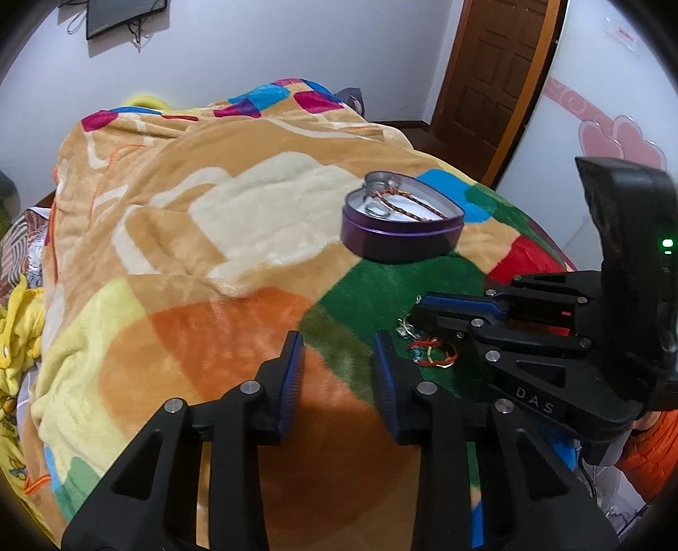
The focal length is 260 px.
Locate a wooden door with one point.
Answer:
(496, 72)

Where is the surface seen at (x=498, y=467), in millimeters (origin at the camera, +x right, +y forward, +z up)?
(43, 45, -52)

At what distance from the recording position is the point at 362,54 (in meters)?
1.187

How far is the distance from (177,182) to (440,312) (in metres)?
0.277

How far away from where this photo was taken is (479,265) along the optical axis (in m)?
0.200

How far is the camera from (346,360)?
13.8cm

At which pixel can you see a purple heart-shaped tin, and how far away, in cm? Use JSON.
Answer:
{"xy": [401, 235], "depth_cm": 17.7}

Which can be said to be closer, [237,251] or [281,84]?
[237,251]

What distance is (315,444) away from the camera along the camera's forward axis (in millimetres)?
92

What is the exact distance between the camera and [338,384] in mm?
121

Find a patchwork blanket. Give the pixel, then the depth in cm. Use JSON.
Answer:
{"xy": [212, 212], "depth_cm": 21.3}

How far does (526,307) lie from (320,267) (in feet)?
0.468

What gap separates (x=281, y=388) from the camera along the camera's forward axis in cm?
8.1

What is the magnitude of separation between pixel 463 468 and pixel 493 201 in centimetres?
33.5

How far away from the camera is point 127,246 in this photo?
6.59 inches

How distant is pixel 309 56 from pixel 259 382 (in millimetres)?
1588

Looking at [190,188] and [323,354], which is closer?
[323,354]

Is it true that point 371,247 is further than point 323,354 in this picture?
Yes

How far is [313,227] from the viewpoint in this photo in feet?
0.706

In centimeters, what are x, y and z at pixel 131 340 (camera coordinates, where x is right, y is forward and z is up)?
(-10.9, 10.1, -3.6)
